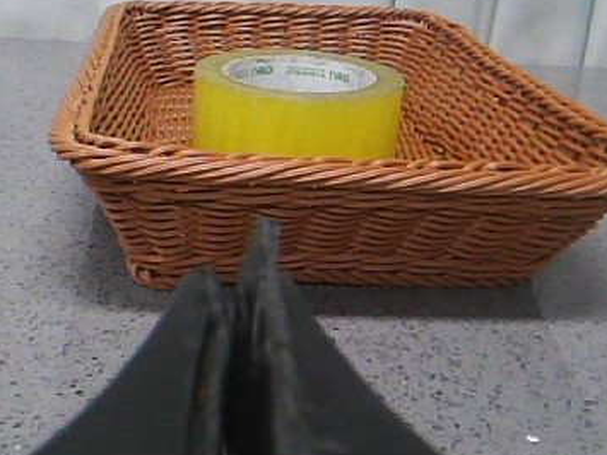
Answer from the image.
Question: Which is closer: point (312, 11), point (378, 354)?
[A] point (312, 11) [B] point (378, 354)
Answer: [B] point (378, 354)

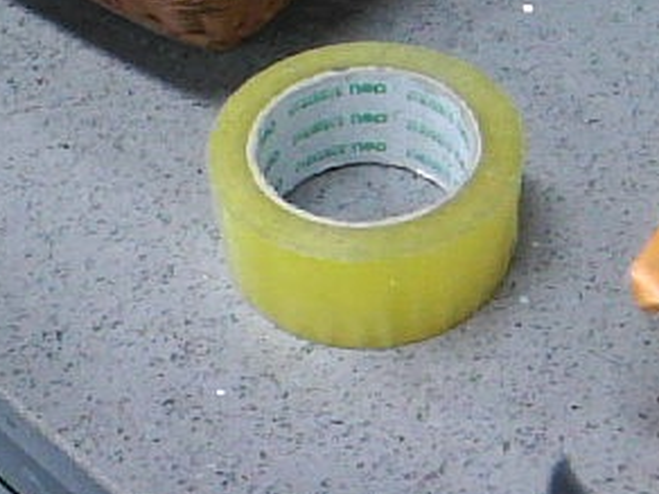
Question: Which is closer: point (472, 450), point (594, 190)?
[A] point (594, 190) [B] point (472, 450)
Answer: [B] point (472, 450)

